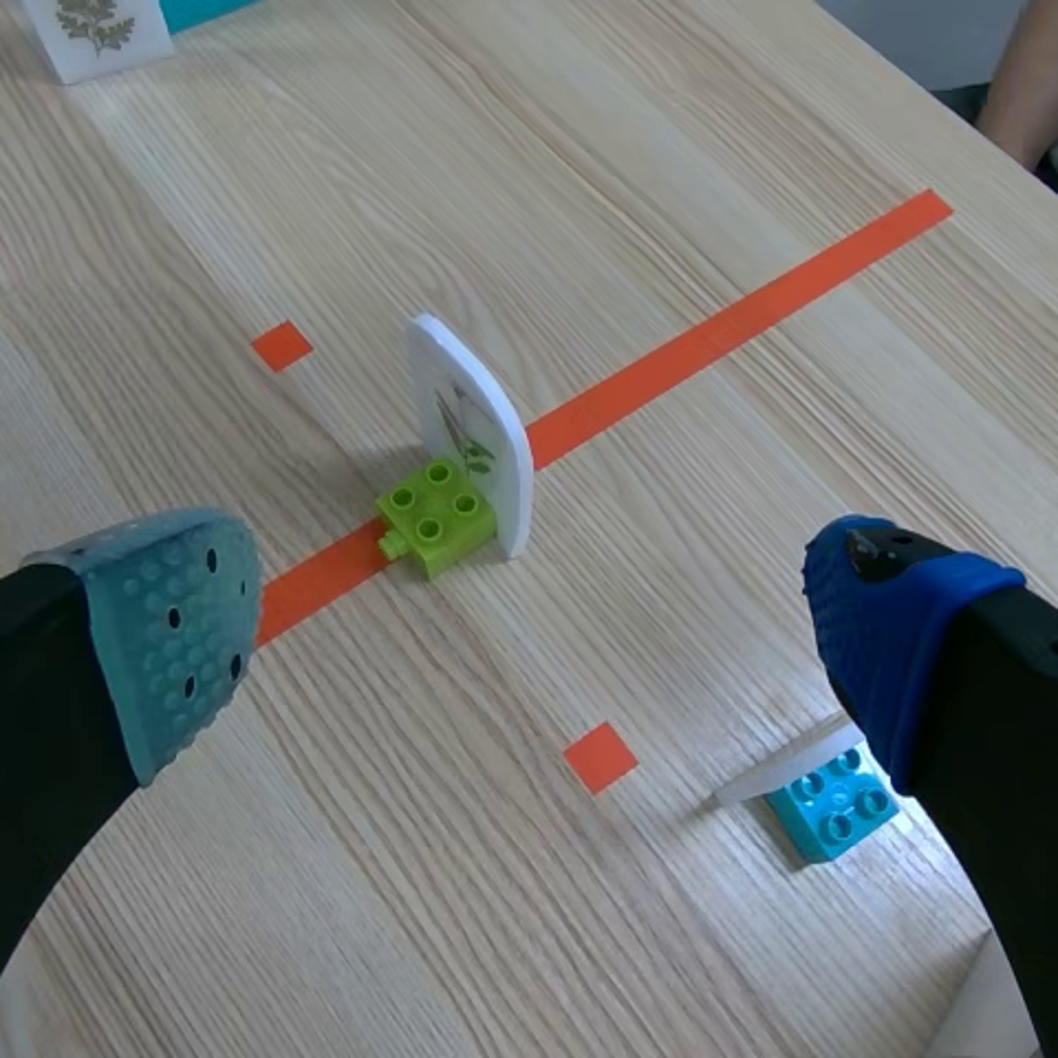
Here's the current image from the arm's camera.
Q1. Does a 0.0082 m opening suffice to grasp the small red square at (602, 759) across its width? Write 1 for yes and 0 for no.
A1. 0

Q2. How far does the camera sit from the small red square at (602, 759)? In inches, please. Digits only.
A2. 12.1

